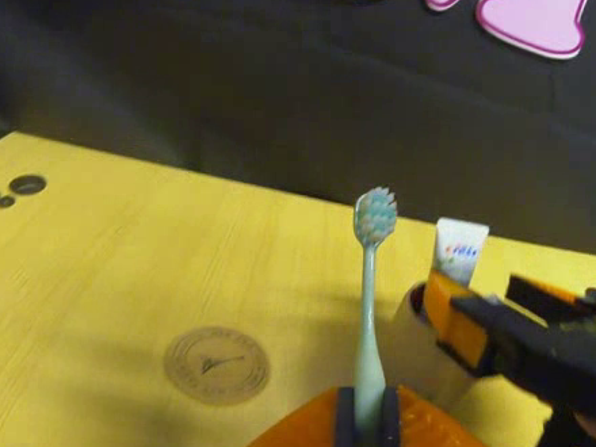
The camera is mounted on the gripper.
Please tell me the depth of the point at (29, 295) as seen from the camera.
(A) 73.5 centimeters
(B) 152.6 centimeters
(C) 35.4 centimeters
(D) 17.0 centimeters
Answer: C
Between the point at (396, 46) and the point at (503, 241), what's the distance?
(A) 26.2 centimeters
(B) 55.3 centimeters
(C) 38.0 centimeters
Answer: C
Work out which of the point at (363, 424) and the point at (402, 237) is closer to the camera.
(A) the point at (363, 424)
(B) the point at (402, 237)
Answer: A
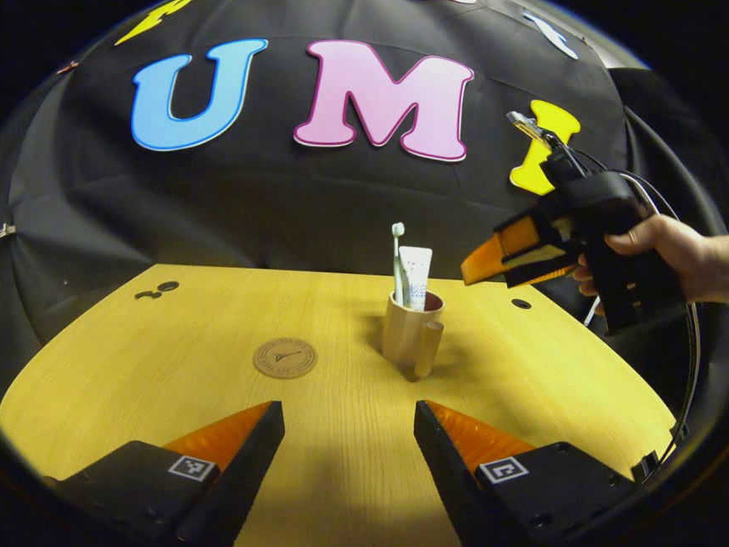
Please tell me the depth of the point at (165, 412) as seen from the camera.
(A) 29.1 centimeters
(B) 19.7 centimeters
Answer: B
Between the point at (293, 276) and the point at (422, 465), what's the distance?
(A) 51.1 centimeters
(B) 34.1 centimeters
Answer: A
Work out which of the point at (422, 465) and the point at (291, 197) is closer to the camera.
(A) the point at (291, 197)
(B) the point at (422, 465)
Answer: B
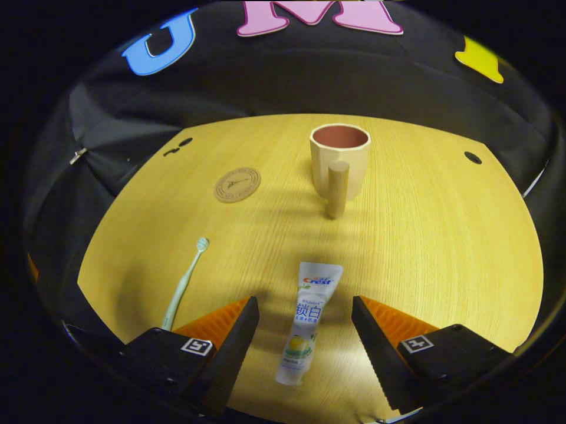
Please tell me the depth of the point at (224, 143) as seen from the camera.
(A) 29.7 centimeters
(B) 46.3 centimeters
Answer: B
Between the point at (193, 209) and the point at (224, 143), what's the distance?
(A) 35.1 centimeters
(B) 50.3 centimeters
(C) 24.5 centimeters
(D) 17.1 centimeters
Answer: C
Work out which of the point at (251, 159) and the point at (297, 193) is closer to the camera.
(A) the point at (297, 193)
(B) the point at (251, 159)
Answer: A
